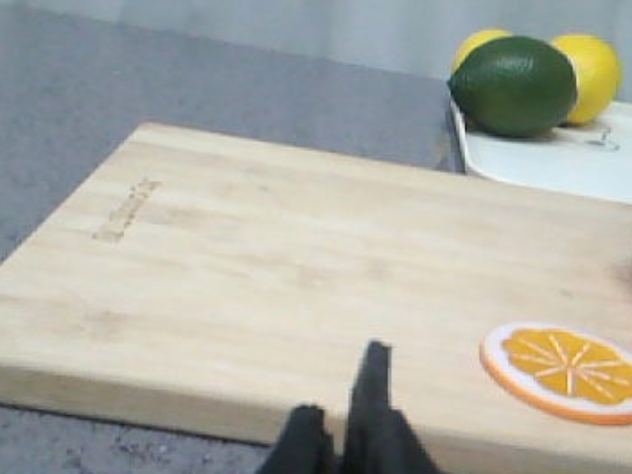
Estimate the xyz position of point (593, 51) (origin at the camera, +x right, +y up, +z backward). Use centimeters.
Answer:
(20.4, 13.7, -64.8)

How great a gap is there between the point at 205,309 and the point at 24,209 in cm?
13.7

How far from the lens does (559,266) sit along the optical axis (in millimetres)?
376

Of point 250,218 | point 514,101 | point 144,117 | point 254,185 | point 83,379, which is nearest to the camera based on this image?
point 83,379

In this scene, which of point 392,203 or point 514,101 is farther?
point 514,101

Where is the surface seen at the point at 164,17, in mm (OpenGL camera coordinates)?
(-130, 190, -778)

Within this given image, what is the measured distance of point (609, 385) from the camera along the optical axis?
0.908 ft

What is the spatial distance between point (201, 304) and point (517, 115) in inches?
13.95

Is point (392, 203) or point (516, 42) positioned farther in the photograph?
point (516, 42)

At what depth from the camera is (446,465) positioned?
0.26 meters

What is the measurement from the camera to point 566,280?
36.1 centimetres

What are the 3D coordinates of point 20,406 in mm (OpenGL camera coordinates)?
(-86, -49, -260)

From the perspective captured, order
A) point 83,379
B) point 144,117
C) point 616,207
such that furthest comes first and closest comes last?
point 144,117
point 616,207
point 83,379

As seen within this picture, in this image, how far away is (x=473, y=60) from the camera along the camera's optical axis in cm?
60.0

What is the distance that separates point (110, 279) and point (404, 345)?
103 mm

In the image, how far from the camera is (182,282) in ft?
1.02

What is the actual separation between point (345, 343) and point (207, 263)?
0.07 meters

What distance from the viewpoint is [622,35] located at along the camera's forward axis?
762 millimetres

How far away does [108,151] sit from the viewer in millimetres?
478

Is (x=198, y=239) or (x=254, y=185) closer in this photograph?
(x=198, y=239)

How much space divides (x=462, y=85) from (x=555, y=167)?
0.09m

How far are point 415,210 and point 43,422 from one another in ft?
0.69

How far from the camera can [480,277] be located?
1.154 ft
